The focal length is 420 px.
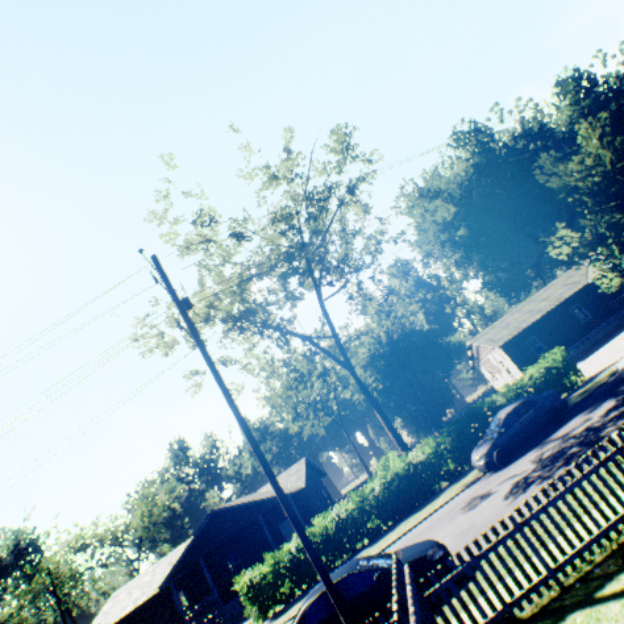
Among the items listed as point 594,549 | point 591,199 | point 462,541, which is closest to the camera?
point 594,549

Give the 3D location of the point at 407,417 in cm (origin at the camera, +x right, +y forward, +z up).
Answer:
(1442, 6369, -1556)

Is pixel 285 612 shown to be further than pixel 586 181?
Yes

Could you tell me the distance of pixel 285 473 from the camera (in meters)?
41.6

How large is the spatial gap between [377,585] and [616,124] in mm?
66996

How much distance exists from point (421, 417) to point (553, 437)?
48.3 meters

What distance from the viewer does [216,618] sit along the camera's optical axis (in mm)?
30769

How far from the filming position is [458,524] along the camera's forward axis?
14771 millimetres

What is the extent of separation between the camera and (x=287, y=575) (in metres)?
22.8

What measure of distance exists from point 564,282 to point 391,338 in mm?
26309

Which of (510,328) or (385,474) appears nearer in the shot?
(385,474)

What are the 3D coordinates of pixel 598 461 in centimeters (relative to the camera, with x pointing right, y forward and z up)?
(523, 768, -269)

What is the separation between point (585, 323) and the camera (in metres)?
36.1

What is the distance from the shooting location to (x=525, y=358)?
36213mm

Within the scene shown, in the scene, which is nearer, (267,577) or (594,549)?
(594,549)

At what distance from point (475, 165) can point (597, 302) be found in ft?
113

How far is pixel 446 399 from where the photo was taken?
63635 mm

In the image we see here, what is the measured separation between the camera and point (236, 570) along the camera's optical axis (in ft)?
135

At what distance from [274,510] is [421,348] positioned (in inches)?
1388

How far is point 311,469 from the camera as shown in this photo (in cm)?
4445

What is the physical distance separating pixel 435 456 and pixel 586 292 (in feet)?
80.6

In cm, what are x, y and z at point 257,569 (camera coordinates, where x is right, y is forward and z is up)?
(-272, 2279, -1305)

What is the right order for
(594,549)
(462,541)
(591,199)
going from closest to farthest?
(594,549), (591,199), (462,541)
